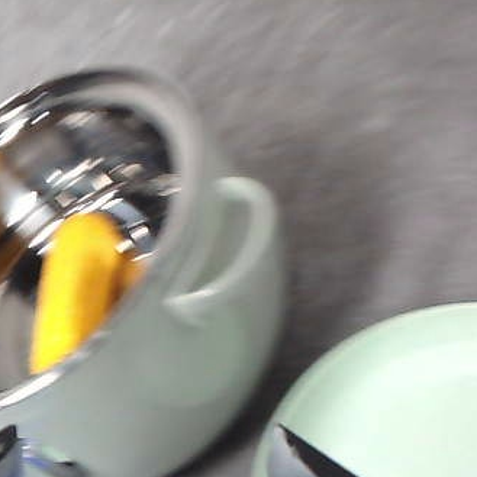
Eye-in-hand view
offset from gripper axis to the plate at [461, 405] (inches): right: 6, then down: 3
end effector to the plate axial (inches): 6
